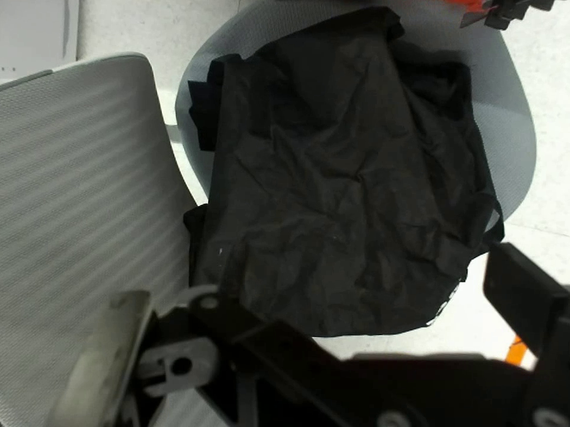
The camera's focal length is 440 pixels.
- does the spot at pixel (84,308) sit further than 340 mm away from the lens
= yes
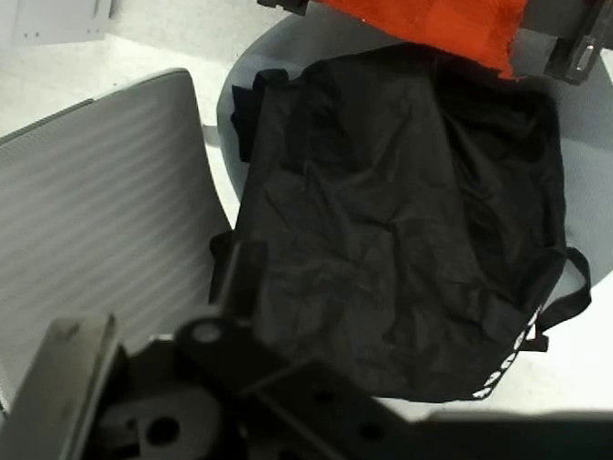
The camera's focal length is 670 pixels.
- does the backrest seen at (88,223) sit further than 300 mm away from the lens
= yes
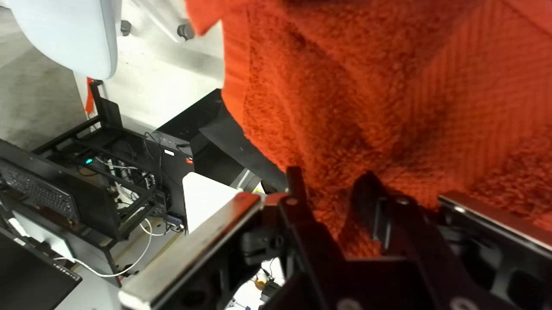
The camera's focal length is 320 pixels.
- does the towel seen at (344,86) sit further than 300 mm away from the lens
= no
